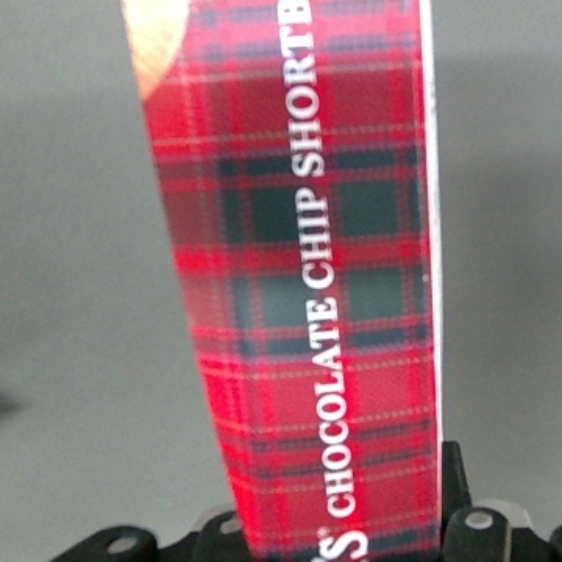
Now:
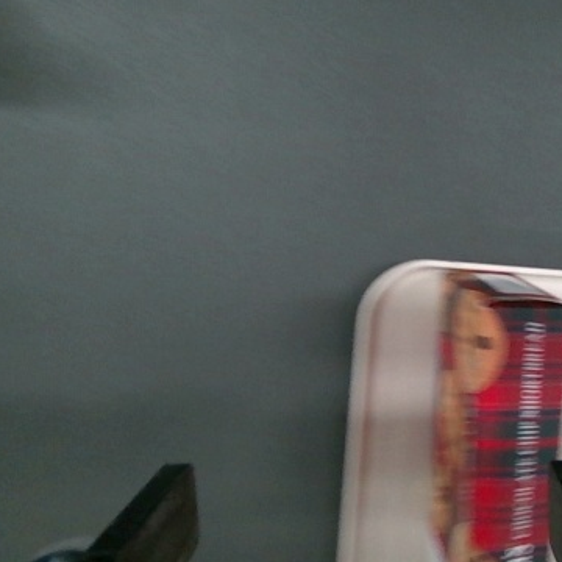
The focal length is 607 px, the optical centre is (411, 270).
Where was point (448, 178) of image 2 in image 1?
out of view
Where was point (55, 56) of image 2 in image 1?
out of view
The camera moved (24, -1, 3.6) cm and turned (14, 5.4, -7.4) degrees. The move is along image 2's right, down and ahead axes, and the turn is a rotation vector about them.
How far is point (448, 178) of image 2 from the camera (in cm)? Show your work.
Same point in image 1: out of view, so can't triangulate
Depth by eye ~ 28.3 cm
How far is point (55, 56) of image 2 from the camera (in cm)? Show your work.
Same point in image 1: out of view, so can't triangulate
Depth by eye ~ 25.2 cm
